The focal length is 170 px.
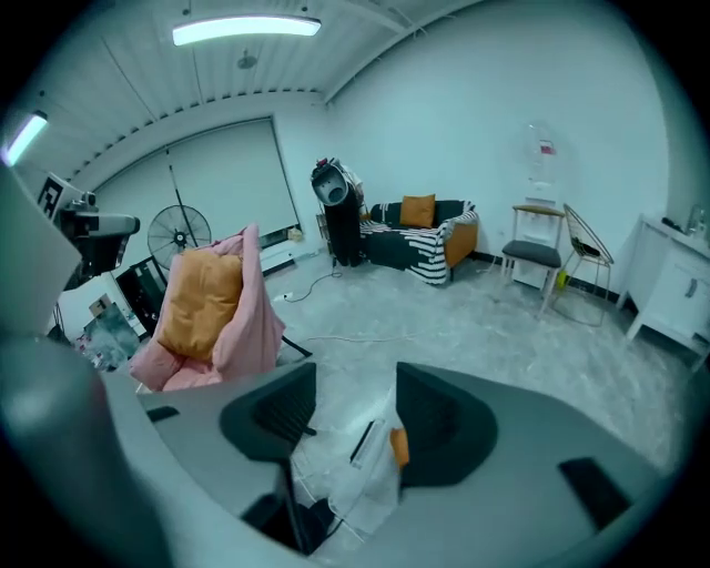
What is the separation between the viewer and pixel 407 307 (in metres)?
1.23

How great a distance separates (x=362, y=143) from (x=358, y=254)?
1762mm

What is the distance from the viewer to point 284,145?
209.8 cm

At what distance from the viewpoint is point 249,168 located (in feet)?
6.90

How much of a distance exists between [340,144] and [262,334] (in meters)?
3.24

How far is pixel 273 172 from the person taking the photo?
2.33 m

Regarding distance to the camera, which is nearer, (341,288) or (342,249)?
(341,288)

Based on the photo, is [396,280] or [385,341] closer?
[385,341]

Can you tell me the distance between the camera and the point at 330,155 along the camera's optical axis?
98.91 inches

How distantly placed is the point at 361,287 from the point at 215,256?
1240 millimetres

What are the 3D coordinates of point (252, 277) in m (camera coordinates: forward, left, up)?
(0.595, 0.400, 0.006)

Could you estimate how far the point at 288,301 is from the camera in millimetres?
1699

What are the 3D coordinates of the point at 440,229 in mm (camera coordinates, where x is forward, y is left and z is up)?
(1211, -690, 402)

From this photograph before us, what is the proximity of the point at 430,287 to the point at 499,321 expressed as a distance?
614 millimetres

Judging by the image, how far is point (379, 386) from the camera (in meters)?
0.75

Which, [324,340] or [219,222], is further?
[219,222]

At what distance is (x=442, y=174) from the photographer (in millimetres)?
1514

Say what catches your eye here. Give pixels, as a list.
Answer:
- bin (372,476)
